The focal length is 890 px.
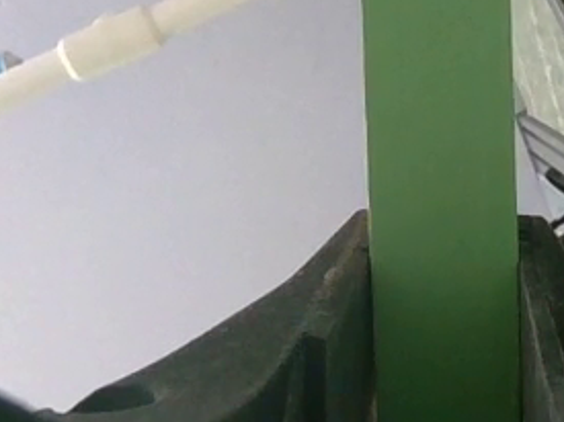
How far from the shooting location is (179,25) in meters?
0.657

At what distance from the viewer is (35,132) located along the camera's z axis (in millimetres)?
902

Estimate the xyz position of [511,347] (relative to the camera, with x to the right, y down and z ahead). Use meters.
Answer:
(0.031, 0.018, 0.118)

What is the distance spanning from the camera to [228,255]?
0.936 metres

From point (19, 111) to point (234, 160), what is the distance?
7.87 inches

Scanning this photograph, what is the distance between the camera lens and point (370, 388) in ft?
0.406

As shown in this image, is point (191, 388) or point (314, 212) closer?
point (191, 388)

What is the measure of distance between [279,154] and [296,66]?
8.9 cm

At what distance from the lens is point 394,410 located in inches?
4.85

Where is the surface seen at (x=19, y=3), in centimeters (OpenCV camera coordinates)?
(-23.3, -19.2, 86.6)

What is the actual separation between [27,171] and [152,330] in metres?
0.198

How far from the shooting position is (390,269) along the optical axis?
0.120 metres

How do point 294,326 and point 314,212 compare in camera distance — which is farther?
point 314,212

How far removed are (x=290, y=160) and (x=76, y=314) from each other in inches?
10.11

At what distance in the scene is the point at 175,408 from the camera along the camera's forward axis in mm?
73

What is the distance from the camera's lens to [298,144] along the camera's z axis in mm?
903

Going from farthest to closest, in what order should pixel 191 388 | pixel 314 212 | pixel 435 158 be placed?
pixel 314 212, pixel 435 158, pixel 191 388

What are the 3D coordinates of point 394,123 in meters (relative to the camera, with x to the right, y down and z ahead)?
(0.015, -0.011, 0.115)

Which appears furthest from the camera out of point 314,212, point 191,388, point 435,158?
point 314,212

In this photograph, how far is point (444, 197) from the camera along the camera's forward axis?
4.58 inches

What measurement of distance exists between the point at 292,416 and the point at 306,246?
0.854 metres

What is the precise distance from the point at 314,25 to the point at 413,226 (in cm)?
77.3
